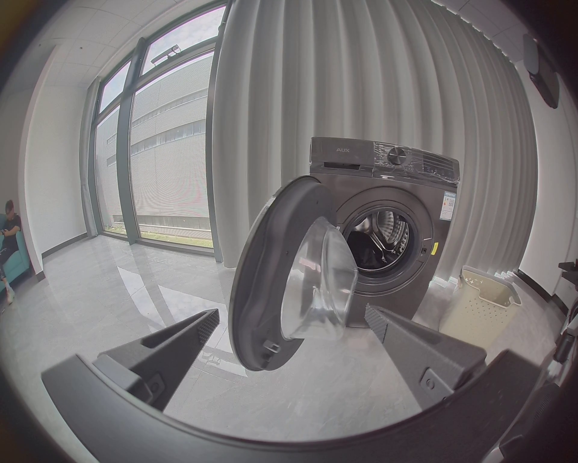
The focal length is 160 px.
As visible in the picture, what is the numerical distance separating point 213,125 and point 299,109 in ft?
1.804

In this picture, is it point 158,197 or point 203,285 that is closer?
point 203,285

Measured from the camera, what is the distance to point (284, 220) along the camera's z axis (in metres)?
0.204

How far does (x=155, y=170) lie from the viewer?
1299 millimetres

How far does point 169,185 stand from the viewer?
1.331 m

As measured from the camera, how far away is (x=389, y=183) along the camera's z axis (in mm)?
459

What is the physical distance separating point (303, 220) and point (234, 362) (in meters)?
0.673

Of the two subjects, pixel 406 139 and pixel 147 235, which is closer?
pixel 406 139

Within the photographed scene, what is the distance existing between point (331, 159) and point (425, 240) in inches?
18.90

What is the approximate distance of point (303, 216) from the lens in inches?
9.73

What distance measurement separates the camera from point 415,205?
463mm

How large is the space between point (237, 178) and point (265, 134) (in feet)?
1.095

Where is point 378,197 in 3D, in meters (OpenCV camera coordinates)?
(0.312, -0.116, 0.491)

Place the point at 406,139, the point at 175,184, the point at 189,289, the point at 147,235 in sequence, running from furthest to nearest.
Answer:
the point at 147,235
the point at 175,184
the point at 189,289
the point at 406,139

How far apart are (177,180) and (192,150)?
349 millimetres

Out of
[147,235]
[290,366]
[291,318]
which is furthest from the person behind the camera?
[147,235]

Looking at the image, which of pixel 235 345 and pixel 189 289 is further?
pixel 189 289

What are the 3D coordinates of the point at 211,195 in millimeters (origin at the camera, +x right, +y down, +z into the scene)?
(-565, -262, 1072)

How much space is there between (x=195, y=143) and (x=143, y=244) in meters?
1.420

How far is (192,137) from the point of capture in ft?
3.686

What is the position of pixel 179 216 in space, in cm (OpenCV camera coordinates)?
(-115.1, -15.2, 144.6)

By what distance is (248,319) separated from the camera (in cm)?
17.8

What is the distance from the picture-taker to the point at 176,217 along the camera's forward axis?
57.27 inches
